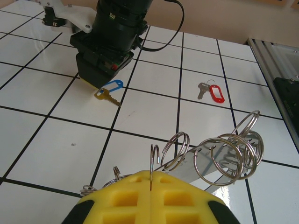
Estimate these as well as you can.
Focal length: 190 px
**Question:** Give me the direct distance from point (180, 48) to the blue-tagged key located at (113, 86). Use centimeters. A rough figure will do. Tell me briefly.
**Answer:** Going straight from point (180, 48) to the blue-tagged key located at (113, 86) covers 23 cm.

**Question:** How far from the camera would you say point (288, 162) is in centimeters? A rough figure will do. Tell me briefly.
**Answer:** Looking through the camera, point (288, 162) is about 28 cm away.

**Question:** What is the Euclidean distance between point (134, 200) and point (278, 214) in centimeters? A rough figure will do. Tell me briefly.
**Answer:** distance from point (134, 200) to point (278, 214) is roughly 24 cm

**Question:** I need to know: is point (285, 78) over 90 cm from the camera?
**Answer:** No

